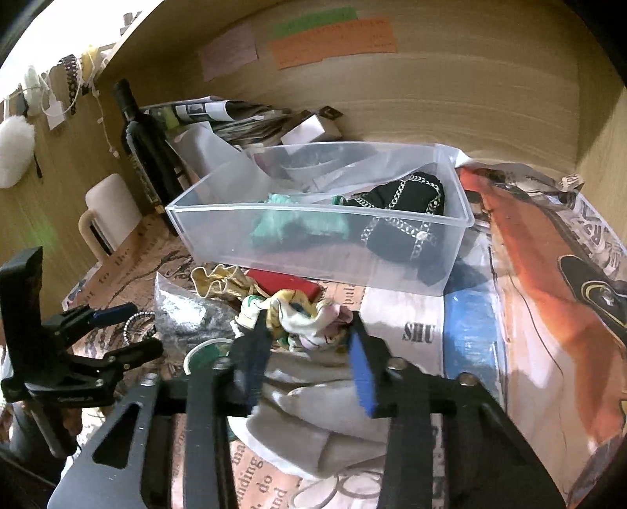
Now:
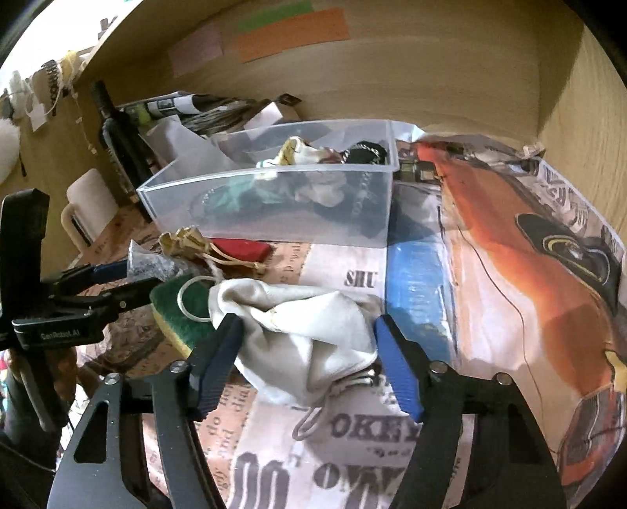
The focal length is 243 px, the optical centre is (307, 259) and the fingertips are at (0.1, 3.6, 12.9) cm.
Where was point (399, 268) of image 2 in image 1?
[456, 320]
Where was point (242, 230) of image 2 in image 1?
[286, 262]
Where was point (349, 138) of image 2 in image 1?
[395, 161]
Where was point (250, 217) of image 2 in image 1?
[293, 248]
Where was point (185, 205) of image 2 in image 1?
[220, 229]
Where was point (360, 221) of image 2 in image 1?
[417, 264]
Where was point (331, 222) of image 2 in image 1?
[385, 261]
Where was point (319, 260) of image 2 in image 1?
[376, 308]
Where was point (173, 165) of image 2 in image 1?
[205, 181]
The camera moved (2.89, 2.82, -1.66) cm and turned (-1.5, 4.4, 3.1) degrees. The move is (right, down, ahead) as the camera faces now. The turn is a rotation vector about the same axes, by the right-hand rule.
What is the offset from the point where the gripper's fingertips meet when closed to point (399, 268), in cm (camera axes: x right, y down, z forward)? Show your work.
In image 1: (456, 320)
Lens distortion: too large to triangulate
Depth by eye ≈ 17.3 cm
Right of the camera ≈ 6.9 cm
Down from the camera ≈ 0.6 cm
From the fingertips = (right, down, depth) − fingertips = (6.9, 0.6, 17.3) − (0.1, 3.6, 12.9) = (6.8, -3.0, 4.4) cm
Between the fingers? no
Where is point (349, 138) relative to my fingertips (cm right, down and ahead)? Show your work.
In image 1: (395, 161)
Lens distortion: too large to triangulate
Depth by eye ≈ 28.6 cm
Right of the camera ≈ 5.5 cm
Down from the camera ≈ -15.9 cm
From the fingertips = (right, down, depth) − fingertips = (5.5, -15.9, 28.6) − (0.1, 3.6, 12.9) = (5.4, -19.5, 15.7) cm
Between the fingers? no
